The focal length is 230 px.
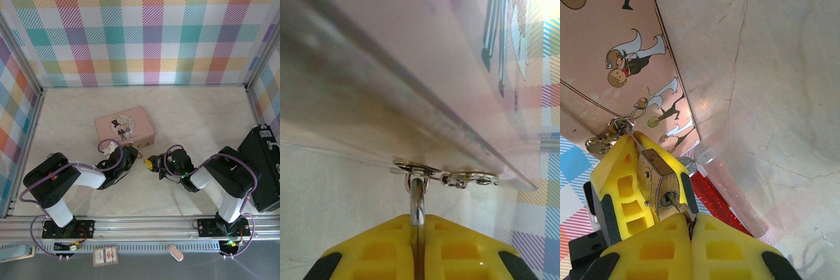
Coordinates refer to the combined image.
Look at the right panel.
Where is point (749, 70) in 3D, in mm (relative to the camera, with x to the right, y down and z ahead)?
(18, -25, 83)

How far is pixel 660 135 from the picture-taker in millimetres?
196

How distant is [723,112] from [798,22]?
8.6 cm

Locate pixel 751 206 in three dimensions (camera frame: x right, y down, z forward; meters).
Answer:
(0.058, 0.076, 0.263)

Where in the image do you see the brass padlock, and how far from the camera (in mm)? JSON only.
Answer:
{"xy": [655, 181], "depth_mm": 107}

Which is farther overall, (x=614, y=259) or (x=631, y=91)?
(x=631, y=91)

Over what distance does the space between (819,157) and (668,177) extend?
0.06 m

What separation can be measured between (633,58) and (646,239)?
9.7cm

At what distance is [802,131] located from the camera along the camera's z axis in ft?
0.26

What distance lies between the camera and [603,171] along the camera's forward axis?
12.6cm

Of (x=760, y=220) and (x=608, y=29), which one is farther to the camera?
(x=760, y=220)

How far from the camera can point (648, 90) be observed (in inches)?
5.91

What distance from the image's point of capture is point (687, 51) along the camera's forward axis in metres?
0.12

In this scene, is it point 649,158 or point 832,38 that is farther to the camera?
point 649,158

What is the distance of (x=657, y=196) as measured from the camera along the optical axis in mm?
107

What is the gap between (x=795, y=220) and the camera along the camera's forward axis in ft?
0.50

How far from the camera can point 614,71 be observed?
4.88 inches

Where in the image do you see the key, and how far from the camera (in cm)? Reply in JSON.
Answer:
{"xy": [676, 207], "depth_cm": 11.2}
